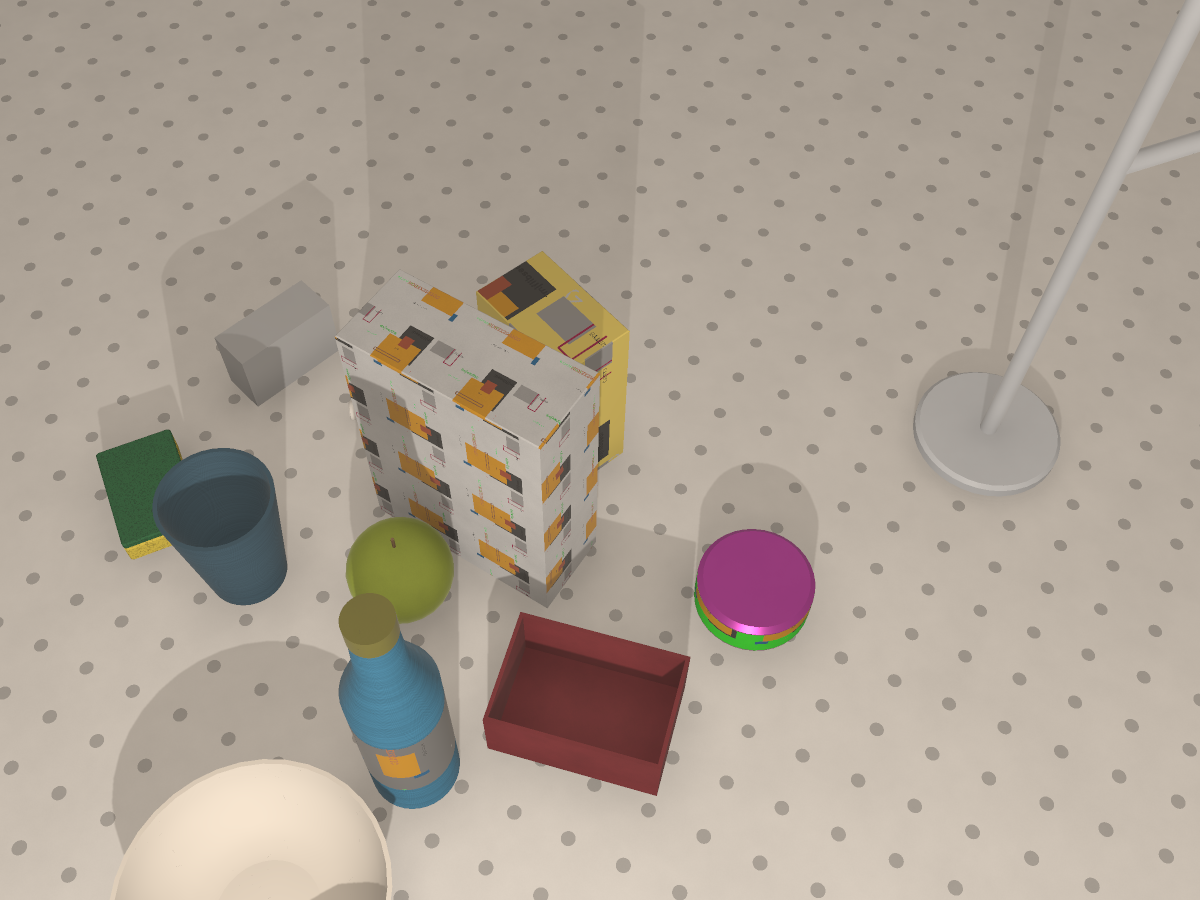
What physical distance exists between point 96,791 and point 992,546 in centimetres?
66.4

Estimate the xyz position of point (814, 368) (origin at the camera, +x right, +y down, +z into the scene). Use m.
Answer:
(0.179, -0.068, 1.032)

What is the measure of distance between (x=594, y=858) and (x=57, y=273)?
68.3 cm

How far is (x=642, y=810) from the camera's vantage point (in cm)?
82.9

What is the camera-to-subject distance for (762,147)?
1175 millimetres

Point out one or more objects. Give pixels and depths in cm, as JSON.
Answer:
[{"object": "can", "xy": [754, 589], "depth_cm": 88.1}, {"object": "box", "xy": [476, 433], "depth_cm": 76.1}]

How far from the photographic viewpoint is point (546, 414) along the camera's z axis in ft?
2.432

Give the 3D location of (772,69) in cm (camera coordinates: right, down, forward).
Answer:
(17.2, -38.0, 123.5)

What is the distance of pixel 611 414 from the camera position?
36.34 inches

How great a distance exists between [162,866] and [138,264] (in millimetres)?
538

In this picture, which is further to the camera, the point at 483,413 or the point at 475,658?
the point at 475,658

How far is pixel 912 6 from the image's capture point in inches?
50.87

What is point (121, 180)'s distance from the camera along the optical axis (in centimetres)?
113.9

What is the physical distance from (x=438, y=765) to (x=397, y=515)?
22.3 cm

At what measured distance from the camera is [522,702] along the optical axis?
866 millimetres

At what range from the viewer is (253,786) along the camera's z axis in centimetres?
80.0

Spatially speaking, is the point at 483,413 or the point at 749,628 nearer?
the point at 483,413

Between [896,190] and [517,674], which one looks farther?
[896,190]
